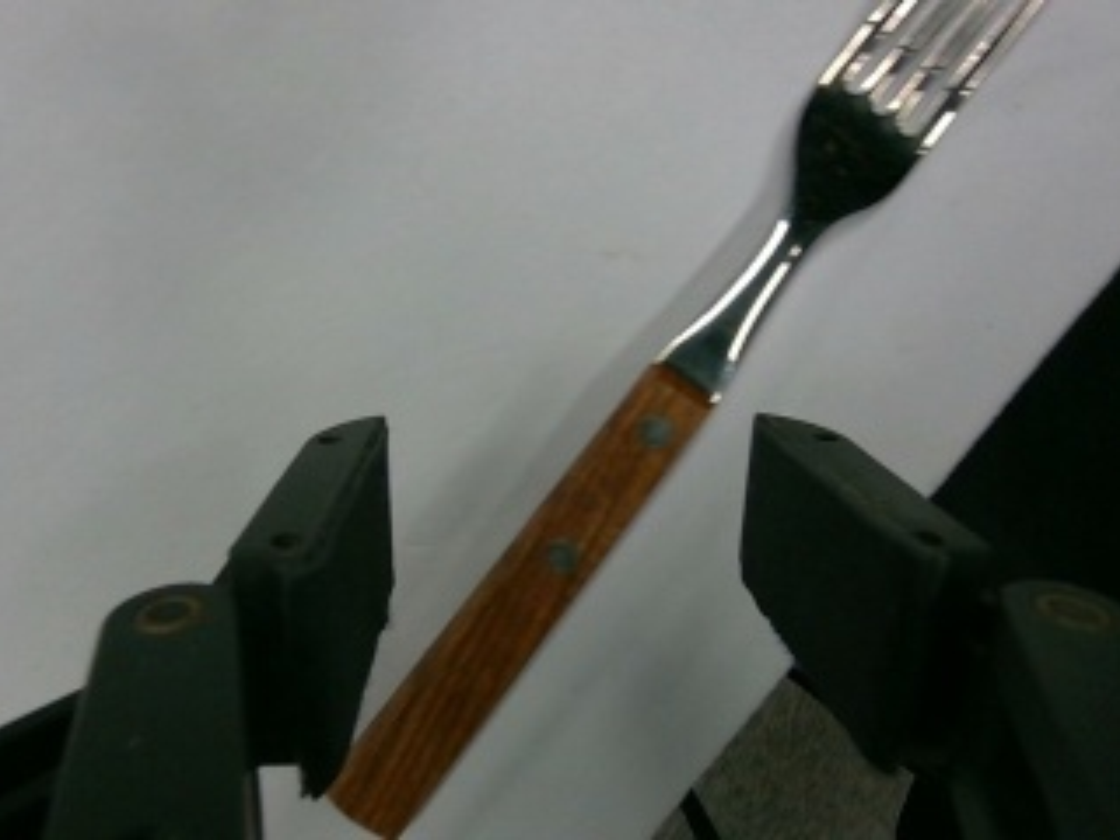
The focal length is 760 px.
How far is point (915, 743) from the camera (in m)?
0.073
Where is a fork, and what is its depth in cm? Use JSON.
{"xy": [911, 64], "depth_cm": 14.5}
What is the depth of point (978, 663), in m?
0.069
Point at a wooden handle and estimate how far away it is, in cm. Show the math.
Location: (411, 743)
Endpoints: (486, 575), (551, 623)
Apparent size = sqrt((551 - 486)**2 + (623 - 575)**2) = 81 px
Physical size ~ 1.5 cm
Depth = focal length * physical size / apparent size = 760 * 1.5 / 81 = 14.1 cm
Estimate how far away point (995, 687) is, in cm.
6.5
